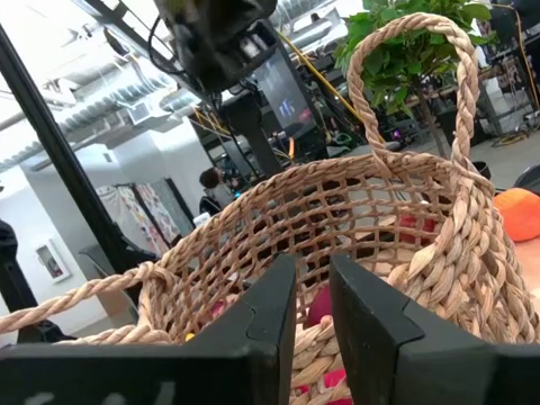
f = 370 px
In camera coordinates, the spot at (284,323) has a depth of 0.063 m.
Looking through the camera, the spot at (259,206) is about 0.391 m away.
In this photo, of the spot at (529,153) and the spot at (413,181), the one closer to the camera is the spot at (413,181).
The distance between the lens and the spot at (402,183) is 0.350 m.
Taking the spot at (482,214) as the reference, the spot at (384,235) is farther away by 0.179 m.
